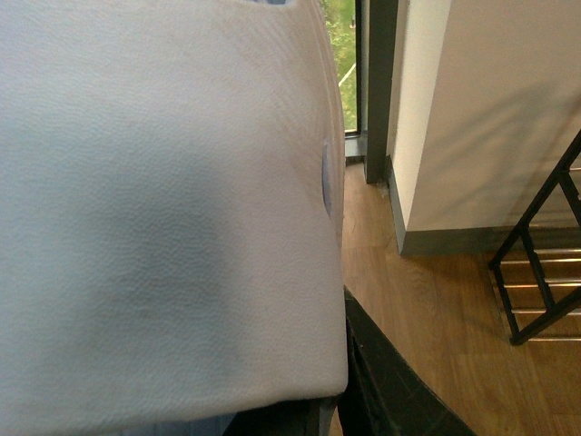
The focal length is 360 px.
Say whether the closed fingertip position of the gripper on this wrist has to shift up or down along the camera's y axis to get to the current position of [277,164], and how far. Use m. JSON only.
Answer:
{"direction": "up", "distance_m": 0.031}

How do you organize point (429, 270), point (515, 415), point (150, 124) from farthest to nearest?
point (429, 270) > point (515, 415) > point (150, 124)

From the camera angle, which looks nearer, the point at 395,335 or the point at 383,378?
the point at 383,378

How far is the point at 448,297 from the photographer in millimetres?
736

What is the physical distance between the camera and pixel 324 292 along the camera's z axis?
6.9 centimetres

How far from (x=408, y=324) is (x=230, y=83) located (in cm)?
73.1

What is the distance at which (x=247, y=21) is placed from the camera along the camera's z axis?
62 mm

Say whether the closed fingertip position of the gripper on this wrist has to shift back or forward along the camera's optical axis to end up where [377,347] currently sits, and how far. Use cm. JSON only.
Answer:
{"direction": "back", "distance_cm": 3.0}

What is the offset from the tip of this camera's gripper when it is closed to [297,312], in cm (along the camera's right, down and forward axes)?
(-0.8, -0.6, -3.8)

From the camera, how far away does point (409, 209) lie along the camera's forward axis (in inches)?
28.37

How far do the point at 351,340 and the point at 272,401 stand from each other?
2.2 cm

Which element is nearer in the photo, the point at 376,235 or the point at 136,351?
the point at 136,351

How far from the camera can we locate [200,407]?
0.06 metres

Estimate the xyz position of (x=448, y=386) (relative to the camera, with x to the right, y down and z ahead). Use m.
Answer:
(0.282, 0.292, 0.642)

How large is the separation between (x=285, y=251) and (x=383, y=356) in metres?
0.03

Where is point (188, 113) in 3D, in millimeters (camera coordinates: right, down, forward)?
(-16, -18, 58)

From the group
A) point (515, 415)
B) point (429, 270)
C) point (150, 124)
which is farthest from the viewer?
point (429, 270)

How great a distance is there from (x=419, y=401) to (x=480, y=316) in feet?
2.46

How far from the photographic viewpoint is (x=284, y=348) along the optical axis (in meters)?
0.06

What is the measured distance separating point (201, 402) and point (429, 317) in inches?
29.07

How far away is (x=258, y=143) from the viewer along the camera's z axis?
6.1cm

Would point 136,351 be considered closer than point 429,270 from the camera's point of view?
Yes

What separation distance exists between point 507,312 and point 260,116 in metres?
0.79

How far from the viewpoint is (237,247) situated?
0.06 metres

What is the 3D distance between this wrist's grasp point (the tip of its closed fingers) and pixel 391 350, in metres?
0.03

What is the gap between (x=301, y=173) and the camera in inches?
2.65

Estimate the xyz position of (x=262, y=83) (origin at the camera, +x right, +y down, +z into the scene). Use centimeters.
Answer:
(-0.5, -2.4, 6.2)
